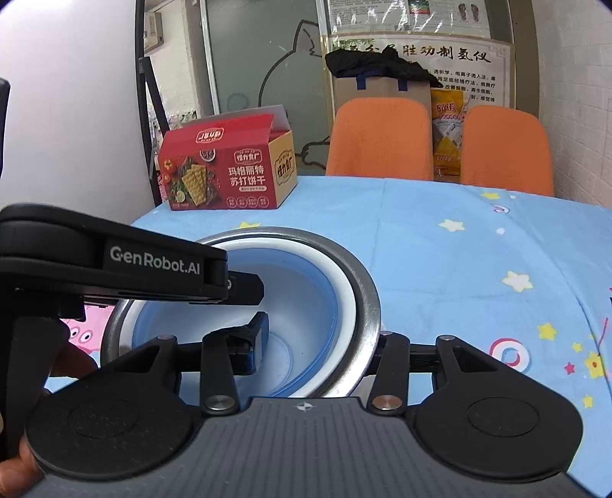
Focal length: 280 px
Estimate how far from the lens the surface at [550, 294] is. Round it.
=> 22 centimetres
For this image, determine the depth of the surface at [298, 331]. Round it.
=> 14 centimetres
Which sits closer to the camera, the surface at [315, 162] or the surface at [150, 156], in this frame?
=> the surface at [150, 156]
